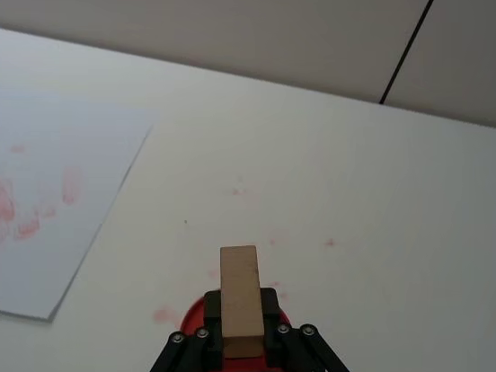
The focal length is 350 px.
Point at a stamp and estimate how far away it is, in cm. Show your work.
Pixel: (241, 295)
Edge pixels: (237, 246), (244, 357)
Span in the image = √((244 − 237)² + (357 − 246)²) = 111 px
Real span ≈ 4.9 cm
Depth = focal length × real span ÷ span in the image = 350 × 4.9 ÷ 111 = 15.5 cm
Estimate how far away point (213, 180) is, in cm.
29.6
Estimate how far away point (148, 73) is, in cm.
37.8
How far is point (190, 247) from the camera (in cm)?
25.4
